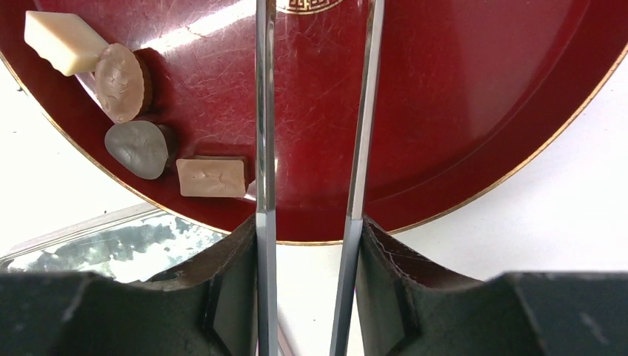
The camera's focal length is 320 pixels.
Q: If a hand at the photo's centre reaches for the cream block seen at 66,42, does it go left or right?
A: Left.
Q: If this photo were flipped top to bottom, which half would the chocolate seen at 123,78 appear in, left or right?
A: Left.
